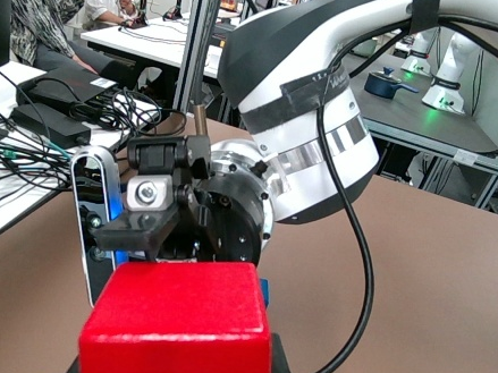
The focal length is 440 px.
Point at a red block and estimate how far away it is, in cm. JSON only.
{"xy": [177, 352], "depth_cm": 11.0}
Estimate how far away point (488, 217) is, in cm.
123.2
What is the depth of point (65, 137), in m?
1.012
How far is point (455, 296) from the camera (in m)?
0.845
